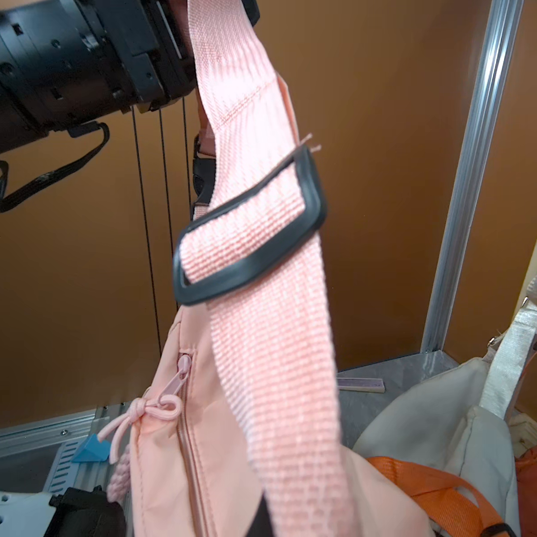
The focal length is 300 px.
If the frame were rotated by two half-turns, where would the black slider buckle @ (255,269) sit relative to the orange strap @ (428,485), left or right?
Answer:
left
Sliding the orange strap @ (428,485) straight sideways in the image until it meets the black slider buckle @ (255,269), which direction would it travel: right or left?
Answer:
left
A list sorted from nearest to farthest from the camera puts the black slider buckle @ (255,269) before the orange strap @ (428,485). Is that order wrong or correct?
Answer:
correct
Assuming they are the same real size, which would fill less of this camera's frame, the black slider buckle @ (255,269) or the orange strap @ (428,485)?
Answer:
the orange strap
